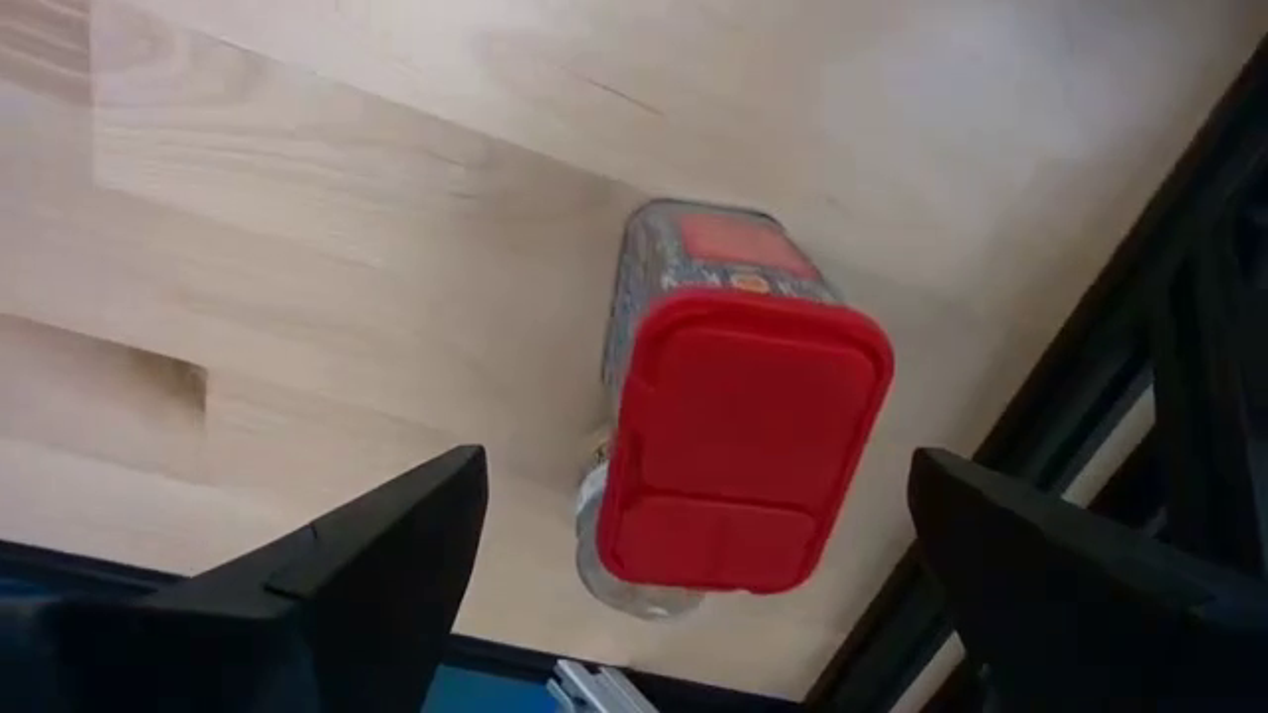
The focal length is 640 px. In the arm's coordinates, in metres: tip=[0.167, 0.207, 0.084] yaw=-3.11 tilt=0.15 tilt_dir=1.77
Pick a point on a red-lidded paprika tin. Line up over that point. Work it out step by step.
Red-lidded paprika tin: pixel (739, 436)
Going straight down, the gripper lands at: (692, 437)
Offset right in the image ≈ 0.009 m
Offset up in the image ≈ 0.001 m
Image right, in the arm's axes = (cos(yaw), sin(yaw)) = (cos(-3.11), sin(-3.11)) = (-1.000, -0.032)
Image up, in the arm's axes = (-sin(yaw), cos(yaw)) = (0.032, -1.000)
Move = offset right * image right + offset up * image up = 0.009 * (-1.000, -0.032) + 0.001 * (0.032, -1.000) = (-0.009, -0.001) m
New position = tip + move = (0.167, 0.207) + (-0.009, -0.001) = (0.158, 0.206) m
Distance to move = sqrt((-0.009)^2 + (-0.001)^2) = 0.009 m
Lined up to begin with (within 0.02 m)? 0.009 < 0.02, so yes
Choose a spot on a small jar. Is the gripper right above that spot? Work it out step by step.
Small jar: pixel (603, 545)
Going straight down, the gripper lands at: (692, 437)
Offset right in the image ≈ -0.017 m
Offset up in the image ≈ -0.025 m
Image right, in the arm's axes = (cos(yaw), sin(yaw)) = (cos(-3.11), sin(-3.11)) = (-1.000, -0.032)
Image up, in the arm's axes = (-sin(yaw), cos(yaw)) = (0.032, -1.000)
Move = offset right * image right + offset up * image up = -0.017 * (-1.000, -0.032) + (-0.025) * (0.032, -1.000) = (0.016, 0.026) m
New position = tip + move = (0.167, 0.207) + (0.016, 0.026) = (0.183, 0.233) m
Distance to move = sqrt(0.016^2 + 0.026^2) = 0.031 m
Lined up (within 0.02 m)? 0.031 >= 0.02, so no
